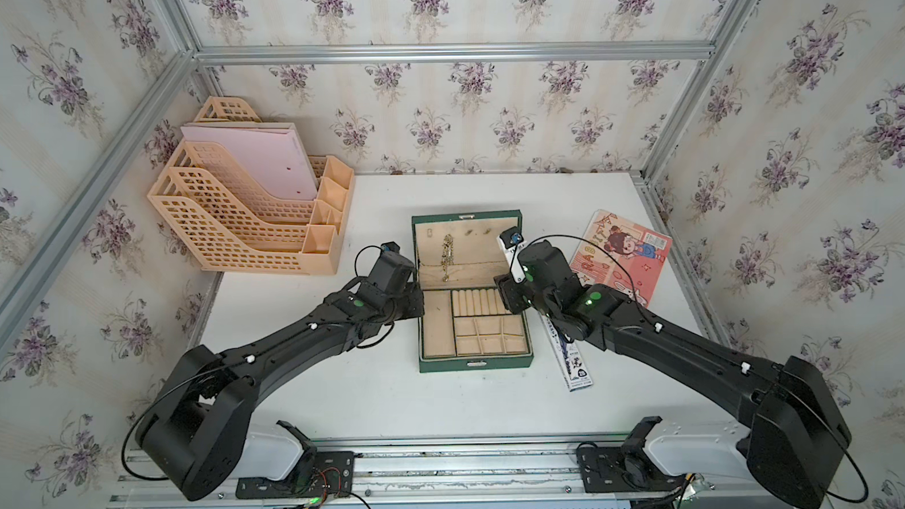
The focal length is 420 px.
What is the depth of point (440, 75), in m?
1.052
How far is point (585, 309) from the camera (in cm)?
58.6
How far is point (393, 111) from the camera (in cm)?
112.0
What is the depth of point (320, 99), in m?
1.099
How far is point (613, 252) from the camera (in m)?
1.055
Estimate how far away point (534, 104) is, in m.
1.114
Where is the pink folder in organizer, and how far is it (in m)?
(279, 166), 0.970 m
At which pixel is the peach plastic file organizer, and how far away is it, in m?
(225, 228), 0.876 m
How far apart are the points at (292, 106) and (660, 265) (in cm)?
102.2
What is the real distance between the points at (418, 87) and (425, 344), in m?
0.630
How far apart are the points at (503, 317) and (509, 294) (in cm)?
16.5
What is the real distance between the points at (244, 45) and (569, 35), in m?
0.757
